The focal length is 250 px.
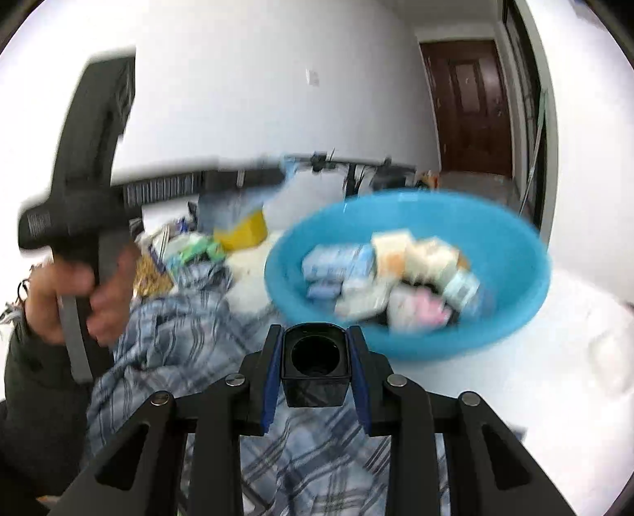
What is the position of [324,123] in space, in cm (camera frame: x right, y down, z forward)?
(4.4, -74.9, 126.6)

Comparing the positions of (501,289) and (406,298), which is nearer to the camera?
(406,298)

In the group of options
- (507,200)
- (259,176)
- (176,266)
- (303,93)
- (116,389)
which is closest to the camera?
(259,176)

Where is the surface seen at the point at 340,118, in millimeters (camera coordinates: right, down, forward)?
(149, -853, 1375)

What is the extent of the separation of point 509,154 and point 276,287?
4.058 metres

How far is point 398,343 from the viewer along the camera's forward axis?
151mm

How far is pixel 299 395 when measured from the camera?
4.26 inches

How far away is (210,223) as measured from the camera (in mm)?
151

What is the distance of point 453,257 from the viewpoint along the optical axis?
27.6cm

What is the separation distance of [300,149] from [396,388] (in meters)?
1.238

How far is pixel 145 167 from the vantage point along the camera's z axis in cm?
62.8

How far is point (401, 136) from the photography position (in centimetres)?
215.5

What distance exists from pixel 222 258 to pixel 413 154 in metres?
2.571

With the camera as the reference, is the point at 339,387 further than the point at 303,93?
No

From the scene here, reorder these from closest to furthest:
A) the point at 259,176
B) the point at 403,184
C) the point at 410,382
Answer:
the point at 410,382 < the point at 259,176 < the point at 403,184

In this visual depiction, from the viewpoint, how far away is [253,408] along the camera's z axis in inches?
2.60

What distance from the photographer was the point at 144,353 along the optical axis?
0.929 ft

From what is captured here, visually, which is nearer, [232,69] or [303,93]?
[232,69]

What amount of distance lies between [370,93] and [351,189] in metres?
1.269

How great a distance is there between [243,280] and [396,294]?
1.097 feet

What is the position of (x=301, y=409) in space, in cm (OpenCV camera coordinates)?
(-1.5, 14.6, 21.3)

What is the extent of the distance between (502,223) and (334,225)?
26.3 cm

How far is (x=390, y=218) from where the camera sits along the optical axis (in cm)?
41.7
